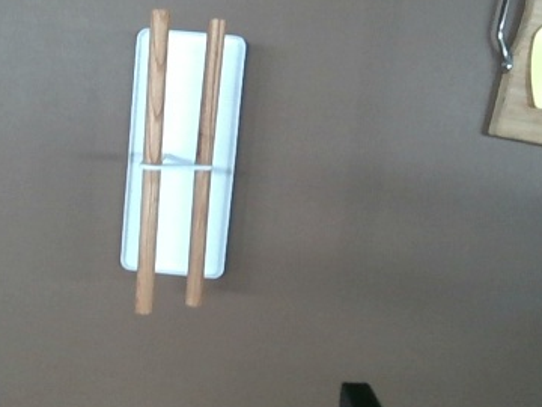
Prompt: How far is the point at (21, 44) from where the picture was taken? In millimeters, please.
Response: 548 millimeters

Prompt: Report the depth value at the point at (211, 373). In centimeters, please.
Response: 61.6 centimeters

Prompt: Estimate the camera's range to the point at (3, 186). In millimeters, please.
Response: 568 millimeters

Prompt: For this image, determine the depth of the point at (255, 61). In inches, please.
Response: 22.5 inches

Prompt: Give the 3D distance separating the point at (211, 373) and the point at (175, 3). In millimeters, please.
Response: 378 millimeters

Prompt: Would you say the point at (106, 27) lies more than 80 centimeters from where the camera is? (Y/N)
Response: N

